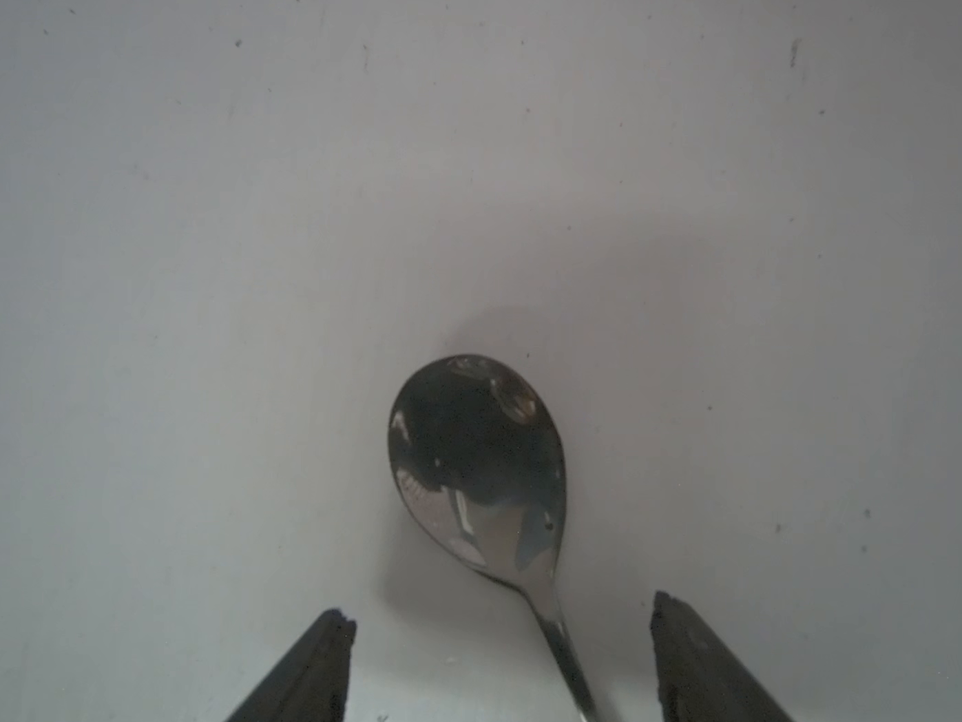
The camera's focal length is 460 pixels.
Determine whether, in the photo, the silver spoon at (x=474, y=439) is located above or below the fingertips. The silver spoon at (x=474, y=439) appears above the fingertips in the photo.
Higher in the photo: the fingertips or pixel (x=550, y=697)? In the photo, the fingertips appear higher than pixel (x=550, y=697).
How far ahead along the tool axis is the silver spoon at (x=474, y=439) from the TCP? 21 mm along the approach axis.
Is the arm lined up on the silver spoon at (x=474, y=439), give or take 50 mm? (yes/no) Yes
